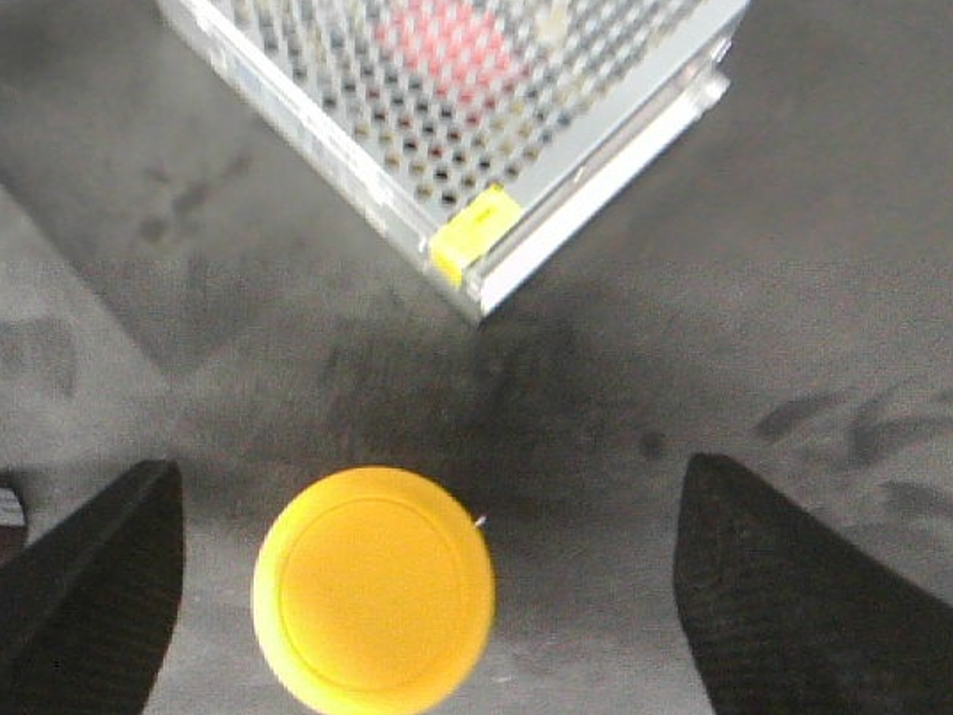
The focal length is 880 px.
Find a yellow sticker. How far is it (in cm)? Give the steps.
Pixel: (465, 238)
Edge pixels: (438, 269), (506, 194)
Size in pixels = √((506 − 438)² + (269 − 194)²) = 101 px
Real size ≈ 2.4 cm
Depth = focal length × real size ÷ size in pixels = 880 × 2.4 ÷ 101 = 20.9 cm
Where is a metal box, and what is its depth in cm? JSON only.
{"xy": [478, 66], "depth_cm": 21.2}
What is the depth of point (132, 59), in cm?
25.9
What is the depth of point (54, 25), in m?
0.263
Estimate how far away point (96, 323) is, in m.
0.237
